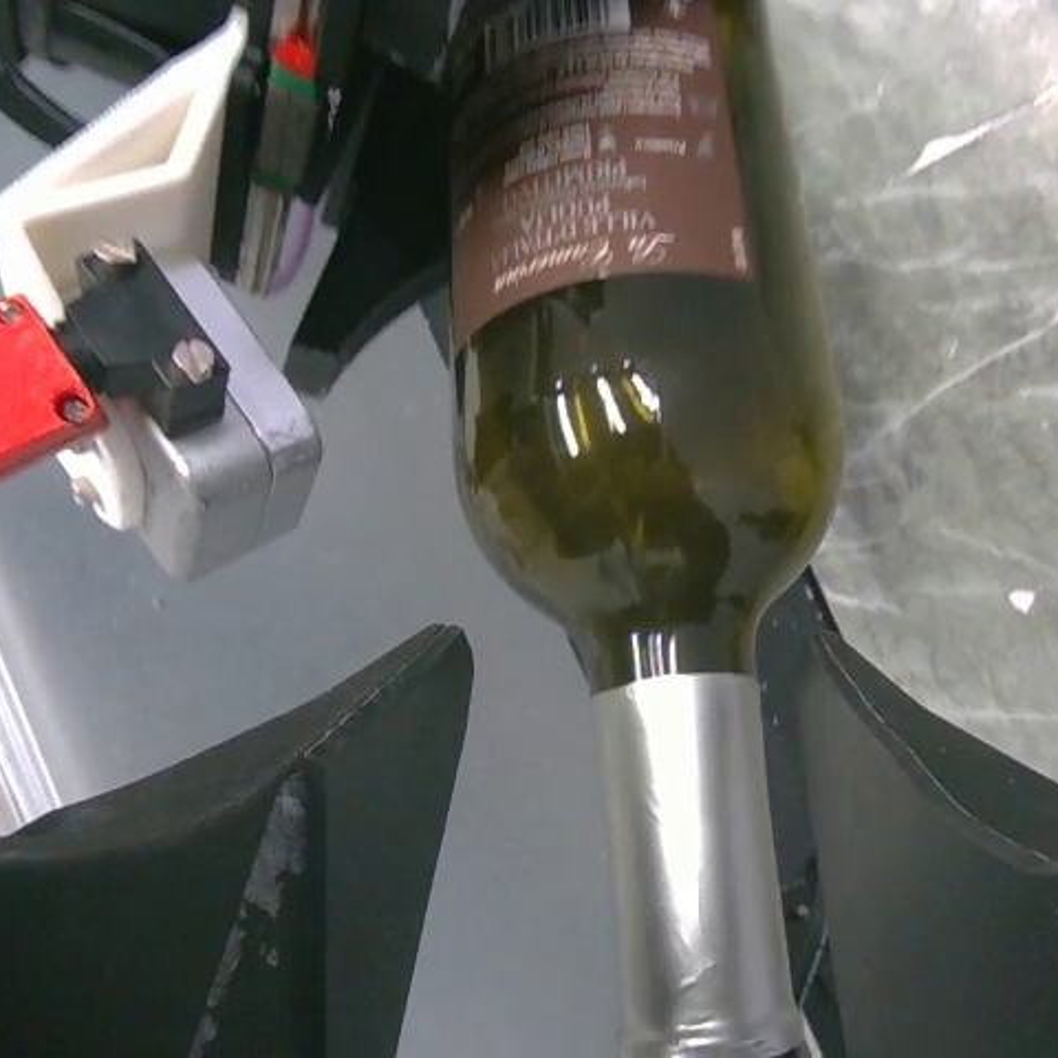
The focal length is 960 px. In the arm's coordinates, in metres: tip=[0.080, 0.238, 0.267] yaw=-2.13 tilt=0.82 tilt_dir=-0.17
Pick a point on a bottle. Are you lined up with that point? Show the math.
Bottle: at (642, 373)
Going straight down, the gripper lands at: (640, 637)
Gap right in the picture ≈ -0.002 m
Gap up in the picture ≈ 0.043 m
Picture right, in the arm's axes = (cos(yaw), sin(yaw)) = (cos(-2.13), sin(-2.13)) = (-0.531, -0.848)
Picture up, in the arm's axes = (-sin(yaw), cos(yaw)) = (0.848, -0.531)
Move = gap right · picture right + gap up · picture up = -0.002 · (-0.531, -0.848) + 0.043 · (0.848, -0.531) = (0.038, -0.021) m
Target = tip + move = (0.080, 0.238) + (0.038, -0.021) = (0.118, 0.217) m
Length of the move = √(0.038² + (-0.021)²) = 0.043 m
Lined up (within 0.02 m)? 0.043 ≥ 0.02, so no
